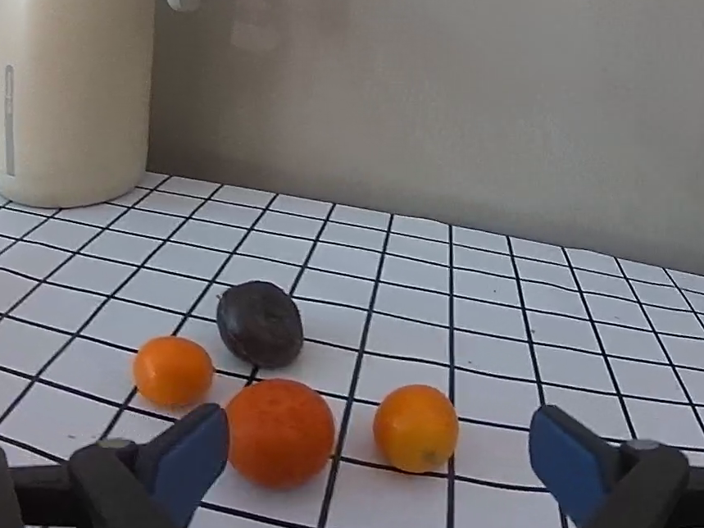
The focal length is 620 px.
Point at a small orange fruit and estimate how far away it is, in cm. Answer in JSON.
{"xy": [418, 417], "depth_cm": 23.0}
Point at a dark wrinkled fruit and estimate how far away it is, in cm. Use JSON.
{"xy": [258, 321], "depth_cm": 27.7}
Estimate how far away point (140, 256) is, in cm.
36.2
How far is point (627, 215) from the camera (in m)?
0.497
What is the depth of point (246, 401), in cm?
21.6
